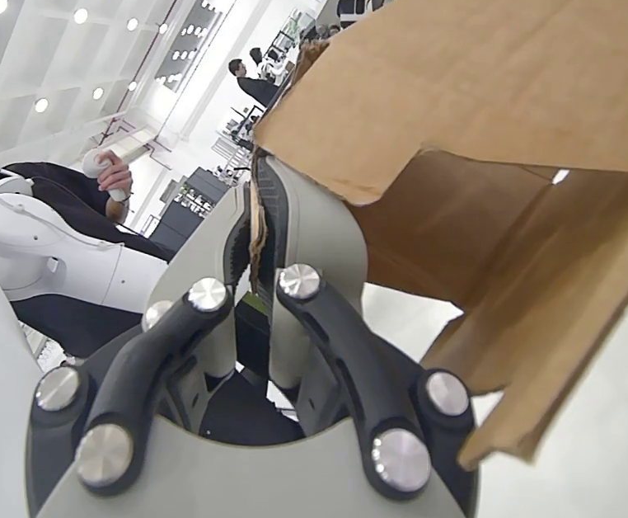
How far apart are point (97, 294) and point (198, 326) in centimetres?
55.8

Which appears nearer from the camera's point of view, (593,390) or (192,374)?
(192,374)

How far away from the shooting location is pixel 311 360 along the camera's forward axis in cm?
8.8

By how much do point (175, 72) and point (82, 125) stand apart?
1741 millimetres

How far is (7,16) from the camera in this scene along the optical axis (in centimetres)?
340.2

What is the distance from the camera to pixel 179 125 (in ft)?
19.81

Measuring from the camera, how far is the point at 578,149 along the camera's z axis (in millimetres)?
85

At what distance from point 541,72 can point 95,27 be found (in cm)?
642.7

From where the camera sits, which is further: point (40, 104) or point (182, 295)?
point (40, 104)

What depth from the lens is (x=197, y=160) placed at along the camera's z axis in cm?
599.5

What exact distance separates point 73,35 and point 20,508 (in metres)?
5.98

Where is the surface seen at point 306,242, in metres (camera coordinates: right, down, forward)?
(-0.003, -0.004, 0.097)

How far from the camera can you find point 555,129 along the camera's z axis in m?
0.09

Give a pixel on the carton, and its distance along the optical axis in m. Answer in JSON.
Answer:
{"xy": [539, 39], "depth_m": 0.090}

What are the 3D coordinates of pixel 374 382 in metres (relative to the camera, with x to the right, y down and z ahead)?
(0.009, 0.020, 0.071)

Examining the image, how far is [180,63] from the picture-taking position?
5965mm

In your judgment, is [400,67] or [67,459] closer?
[67,459]

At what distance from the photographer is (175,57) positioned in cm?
593.4
